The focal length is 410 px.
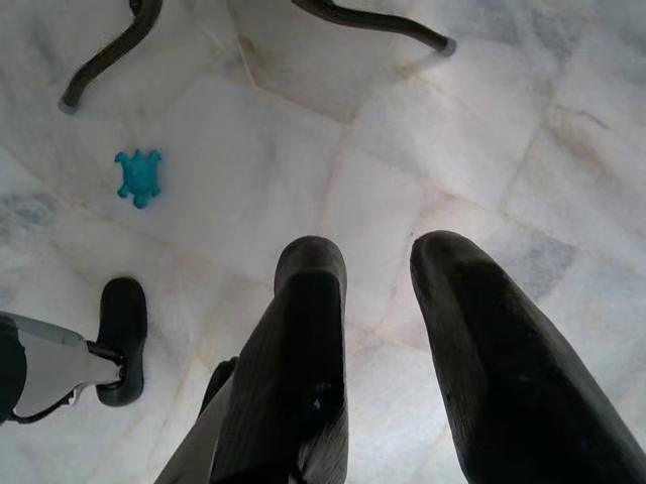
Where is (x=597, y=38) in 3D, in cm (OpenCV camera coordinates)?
(45.2, -33.3, 66.7)

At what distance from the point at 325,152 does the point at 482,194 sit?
0.865 feet

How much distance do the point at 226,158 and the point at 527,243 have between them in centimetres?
50.5

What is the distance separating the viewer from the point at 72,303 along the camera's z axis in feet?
2.128

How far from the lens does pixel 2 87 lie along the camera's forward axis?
0.664 meters

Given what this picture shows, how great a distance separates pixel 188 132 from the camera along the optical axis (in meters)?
0.655

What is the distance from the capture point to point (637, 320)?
658 millimetres

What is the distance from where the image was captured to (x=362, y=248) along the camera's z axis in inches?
25.65

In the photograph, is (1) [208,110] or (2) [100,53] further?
(1) [208,110]

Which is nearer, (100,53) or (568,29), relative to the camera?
(100,53)

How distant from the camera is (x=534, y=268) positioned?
2.154 ft

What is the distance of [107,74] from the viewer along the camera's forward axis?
2.166 ft

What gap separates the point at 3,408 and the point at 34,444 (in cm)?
40.9

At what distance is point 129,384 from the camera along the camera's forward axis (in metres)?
0.609

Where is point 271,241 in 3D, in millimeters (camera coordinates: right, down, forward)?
(-83, 2, 651)

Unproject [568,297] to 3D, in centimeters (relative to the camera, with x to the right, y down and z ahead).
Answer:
(39.8, 9.4, 65.7)

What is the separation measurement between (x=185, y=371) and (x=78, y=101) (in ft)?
1.506

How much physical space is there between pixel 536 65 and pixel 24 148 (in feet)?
2.787

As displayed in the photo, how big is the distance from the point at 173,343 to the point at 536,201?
24.76 inches

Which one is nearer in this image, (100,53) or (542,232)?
(100,53)

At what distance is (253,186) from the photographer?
25.71 inches
